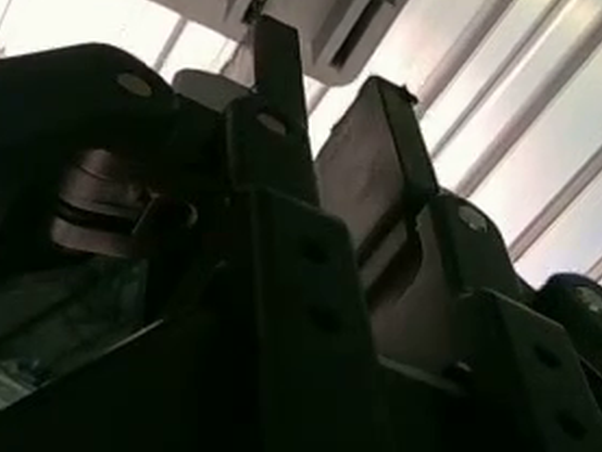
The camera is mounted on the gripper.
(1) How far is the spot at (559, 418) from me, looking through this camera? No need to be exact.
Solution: 9 cm.
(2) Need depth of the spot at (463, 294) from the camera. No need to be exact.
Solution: 11 cm.
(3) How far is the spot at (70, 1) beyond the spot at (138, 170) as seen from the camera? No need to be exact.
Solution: 22 cm.
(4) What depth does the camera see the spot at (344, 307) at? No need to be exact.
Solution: 9 cm.
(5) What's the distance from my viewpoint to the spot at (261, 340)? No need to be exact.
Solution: 8 cm.
